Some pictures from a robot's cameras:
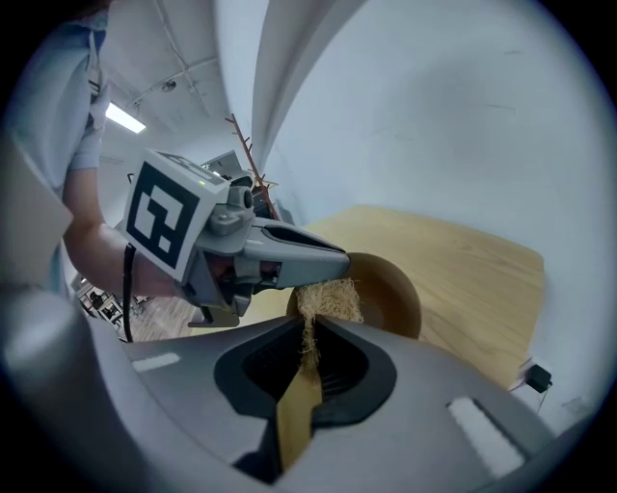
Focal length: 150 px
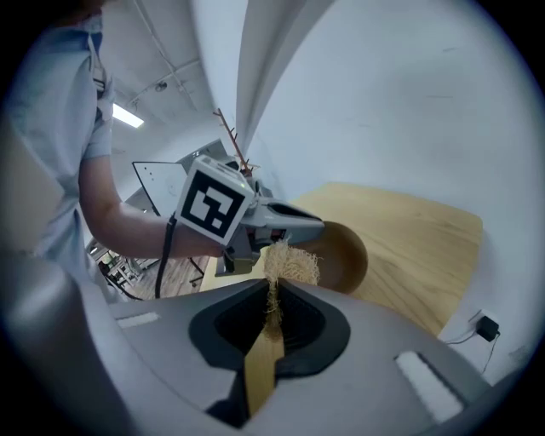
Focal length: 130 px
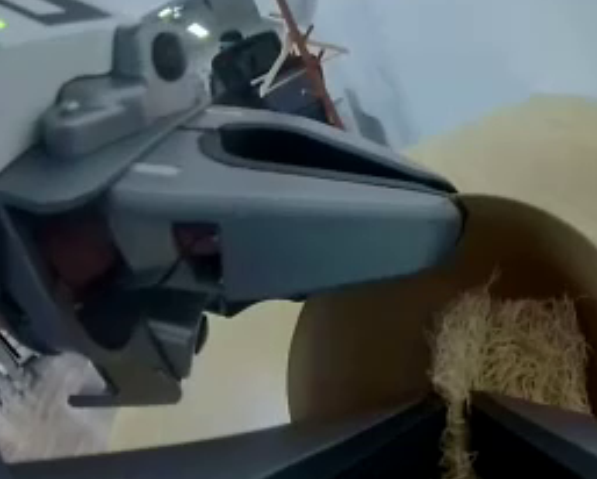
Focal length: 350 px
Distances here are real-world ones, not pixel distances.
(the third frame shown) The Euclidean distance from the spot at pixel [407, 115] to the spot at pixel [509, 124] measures 928mm.
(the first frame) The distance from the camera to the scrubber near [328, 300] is 122mm.
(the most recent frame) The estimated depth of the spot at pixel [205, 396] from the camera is 290mm.
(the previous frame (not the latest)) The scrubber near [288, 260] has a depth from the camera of 120mm.
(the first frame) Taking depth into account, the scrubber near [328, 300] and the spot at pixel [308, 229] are 391mm apart.
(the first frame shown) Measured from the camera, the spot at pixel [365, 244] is 311mm away.
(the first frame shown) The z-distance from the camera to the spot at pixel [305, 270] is 120mm.
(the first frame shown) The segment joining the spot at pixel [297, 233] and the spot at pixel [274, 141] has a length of 1314mm.
